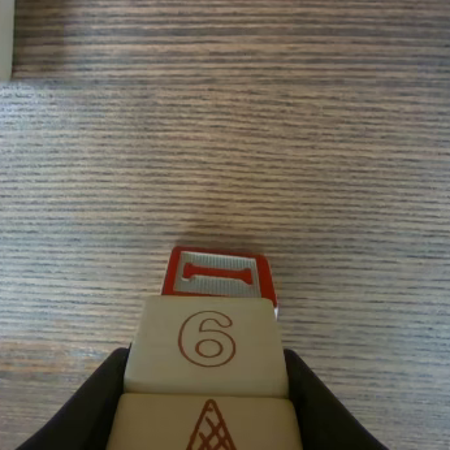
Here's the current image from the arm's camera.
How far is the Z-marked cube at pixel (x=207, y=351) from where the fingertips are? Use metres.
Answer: Around 0.013 m
